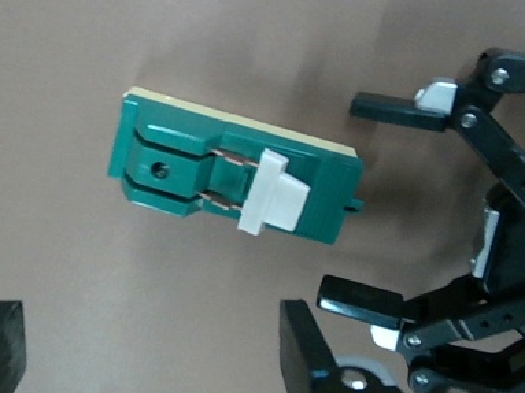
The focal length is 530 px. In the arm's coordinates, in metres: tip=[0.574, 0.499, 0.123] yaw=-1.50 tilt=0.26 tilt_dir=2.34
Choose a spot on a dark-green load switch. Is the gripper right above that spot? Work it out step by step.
Dark-green load switch: pixel (187, 158)
Going straight down, the gripper lands at: (198, 210)
Offset right in the picture ≈ -0.003 m
Offset up in the picture ≈ 0.026 m
Picture right, in the arm's axes = (cos(yaw), sin(yaw)) = (cos(-1.50), sin(-1.50)) = (0.071, -0.997)
Picture up, in the arm's axes = (-sin(yaw), cos(yaw)) = (0.997, 0.071)
Move = offset right × picture right + offset up × picture up = -0.003 × (0.071, -0.997) + 0.026 × (0.997, 0.071) = (0.026, 0.005) m
New position = tip + move = (0.574, 0.499) + (0.026, 0.005) = (0.600, 0.504) m
Distance to move = √(0.026² + 0.005²) = 0.026 m
Lined up (within 0.02 m)? 0.026 ≥ 0.02, so no
